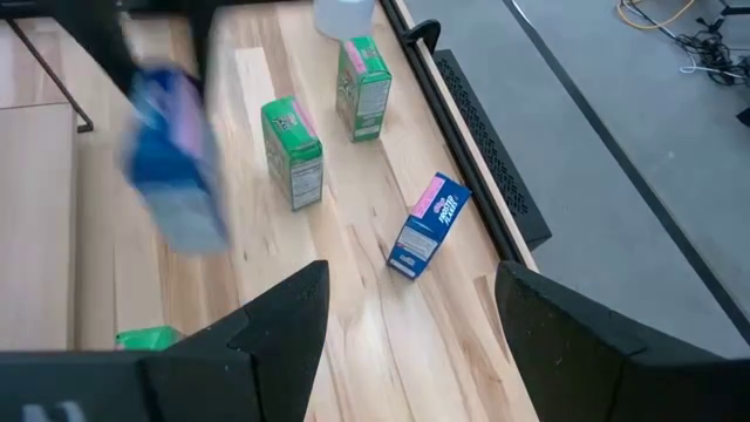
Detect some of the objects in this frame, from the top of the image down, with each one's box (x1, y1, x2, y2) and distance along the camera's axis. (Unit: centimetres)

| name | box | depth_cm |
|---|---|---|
| black cable bundle | [675, 30, 750, 86] | 243.9 |
| green cereal box | [336, 36, 391, 142] | 44.8 |
| green cereal box | [261, 96, 323, 211] | 38.4 |

